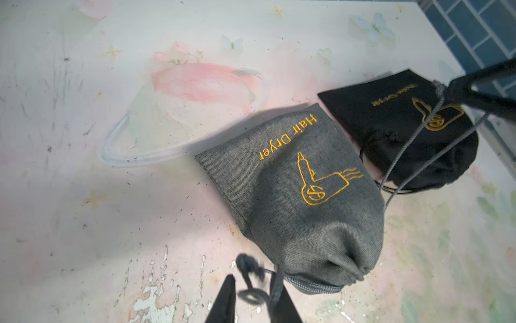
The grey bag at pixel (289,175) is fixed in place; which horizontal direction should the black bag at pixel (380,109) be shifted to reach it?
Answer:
left
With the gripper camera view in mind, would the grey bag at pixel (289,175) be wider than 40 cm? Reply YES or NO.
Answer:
NO
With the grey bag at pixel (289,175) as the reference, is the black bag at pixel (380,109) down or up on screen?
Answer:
up
